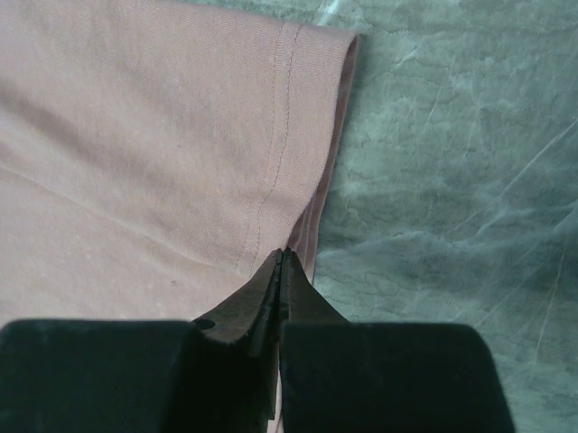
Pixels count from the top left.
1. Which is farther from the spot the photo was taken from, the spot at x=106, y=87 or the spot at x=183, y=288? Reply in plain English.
the spot at x=183, y=288
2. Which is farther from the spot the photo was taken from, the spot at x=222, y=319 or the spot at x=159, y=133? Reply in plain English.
the spot at x=159, y=133
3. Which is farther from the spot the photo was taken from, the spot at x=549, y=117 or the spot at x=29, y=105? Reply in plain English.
the spot at x=29, y=105
